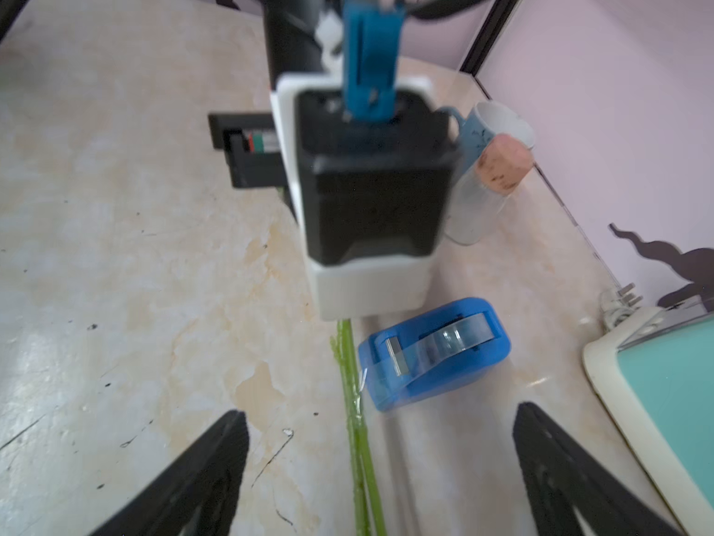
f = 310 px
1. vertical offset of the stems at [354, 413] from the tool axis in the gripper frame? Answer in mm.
Down by 120 mm
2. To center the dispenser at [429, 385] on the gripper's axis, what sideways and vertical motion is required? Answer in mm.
Right by 34 mm, down by 103 mm
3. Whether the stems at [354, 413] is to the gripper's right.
No
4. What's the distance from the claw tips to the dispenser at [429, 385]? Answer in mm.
151 mm
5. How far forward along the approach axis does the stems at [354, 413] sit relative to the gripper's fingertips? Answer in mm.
95 mm
